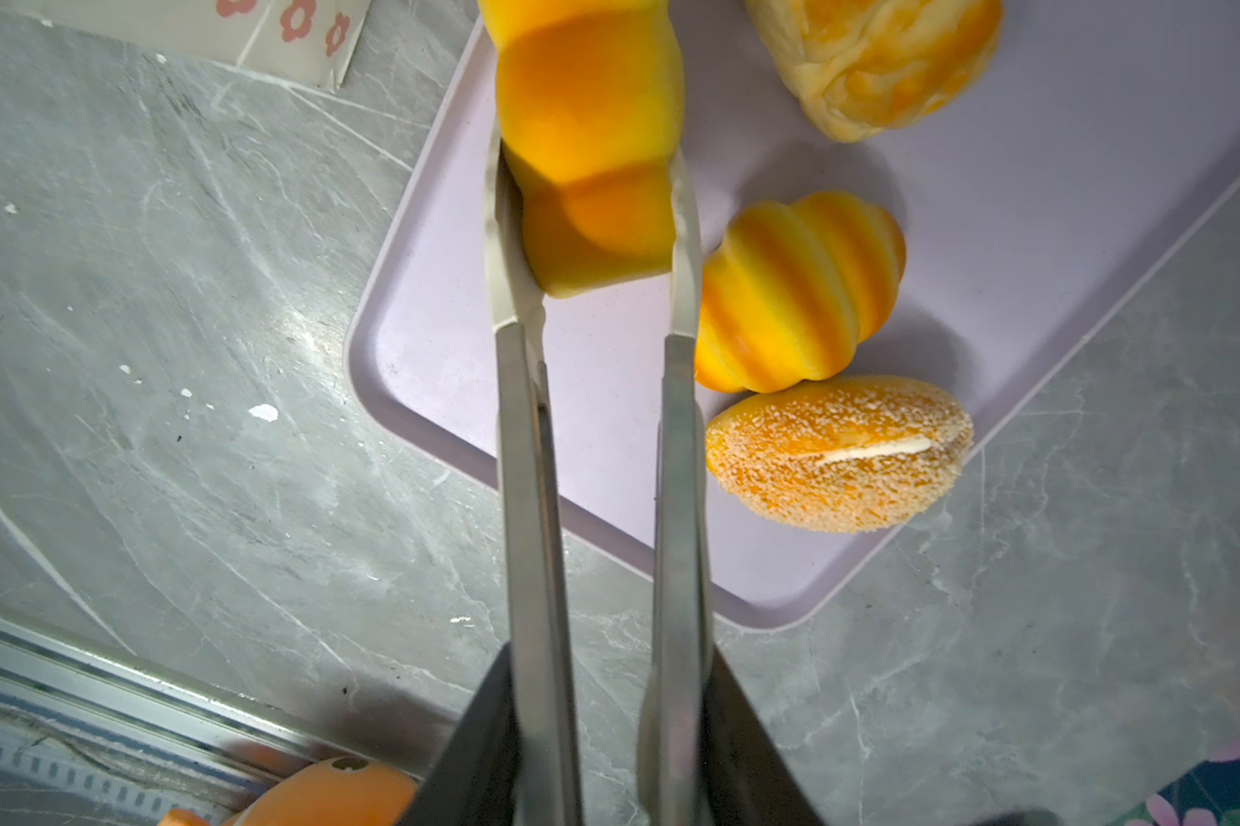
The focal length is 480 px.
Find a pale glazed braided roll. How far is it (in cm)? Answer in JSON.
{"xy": [872, 47], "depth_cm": 14.5}
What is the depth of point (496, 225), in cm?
11.2
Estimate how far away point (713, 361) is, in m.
0.192
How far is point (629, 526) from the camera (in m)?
0.254
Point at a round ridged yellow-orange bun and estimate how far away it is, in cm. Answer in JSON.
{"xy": [799, 290], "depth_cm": 16.3}
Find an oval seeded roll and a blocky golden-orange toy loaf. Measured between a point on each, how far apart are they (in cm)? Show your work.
Oval seeded roll: at (840, 454), depth ≈ 18.4 cm
Blocky golden-orange toy loaf: at (585, 91), depth ≈ 11.8 cm
Gap across the image ≈ 13.2 cm
Depth gap = 18.4 − 11.8 = 6.6 cm
Distance = √(gap across the image² + depth gap²) = √(13.2² + 6.6²) = 14.8 cm
